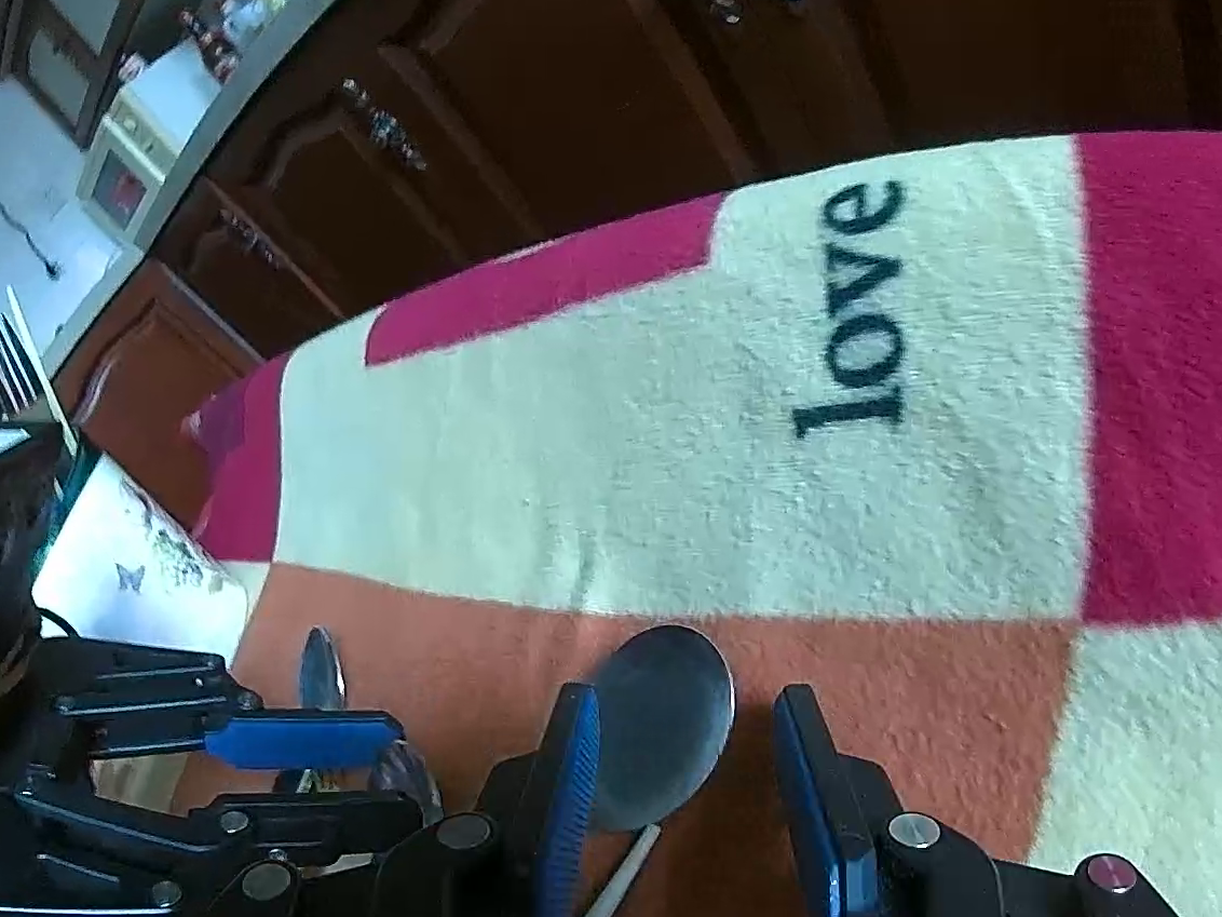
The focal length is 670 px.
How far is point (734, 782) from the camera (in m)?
0.129
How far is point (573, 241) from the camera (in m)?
0.180
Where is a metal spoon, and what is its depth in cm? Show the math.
Position in the image: (664, 688)
Edges: (660, 820), (664, 624)
Apparent size = √((664 − 660)² + (820 − 624)²) = 196 px
Actual size ≈ 4.4 cm
Distance = focal length × actual size / apparent size = 670 × 4.4 / 196 = 15.0 cm
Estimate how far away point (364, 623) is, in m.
0.226
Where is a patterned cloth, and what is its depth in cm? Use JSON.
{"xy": [1113, 469], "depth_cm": 9.9}
